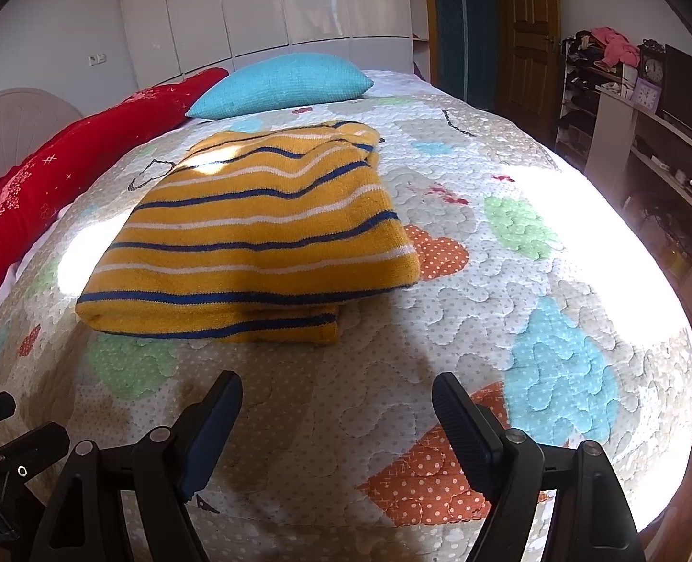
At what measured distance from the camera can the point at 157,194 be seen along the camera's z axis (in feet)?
0.619

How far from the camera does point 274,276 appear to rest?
150mm

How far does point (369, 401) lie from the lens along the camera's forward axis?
0.130m

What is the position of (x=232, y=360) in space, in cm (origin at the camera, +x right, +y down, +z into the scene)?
(-6.3, 4.4, 14.9)

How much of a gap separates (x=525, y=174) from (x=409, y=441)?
0.310 m

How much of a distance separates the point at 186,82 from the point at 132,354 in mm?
1189

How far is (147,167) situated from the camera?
46.4 centimetres

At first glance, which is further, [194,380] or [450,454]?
[194,380]

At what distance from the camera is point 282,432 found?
123mm

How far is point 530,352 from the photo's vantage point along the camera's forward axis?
134mm

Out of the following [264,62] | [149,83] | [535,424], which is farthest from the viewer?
[149,83]

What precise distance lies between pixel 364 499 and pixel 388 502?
11 millimetres

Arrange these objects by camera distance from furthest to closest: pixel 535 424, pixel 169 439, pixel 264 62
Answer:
pixel 264 62, pixel 535 424, pixel 169 439

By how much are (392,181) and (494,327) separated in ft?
0.587

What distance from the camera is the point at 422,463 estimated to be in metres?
0.108

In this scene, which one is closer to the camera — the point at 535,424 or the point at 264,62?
the point at 535,424

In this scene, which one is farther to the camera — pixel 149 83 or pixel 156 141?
pixel 149 83

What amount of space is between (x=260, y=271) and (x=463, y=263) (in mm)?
129

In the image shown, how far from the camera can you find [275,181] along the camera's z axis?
7.61 inches

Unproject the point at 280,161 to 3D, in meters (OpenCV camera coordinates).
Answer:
(-0.048, -0.089, 0.202)

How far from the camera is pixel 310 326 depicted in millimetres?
147

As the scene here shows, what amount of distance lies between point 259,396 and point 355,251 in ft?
0.297

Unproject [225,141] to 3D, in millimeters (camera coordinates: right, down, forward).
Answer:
(-112, -133, 238)
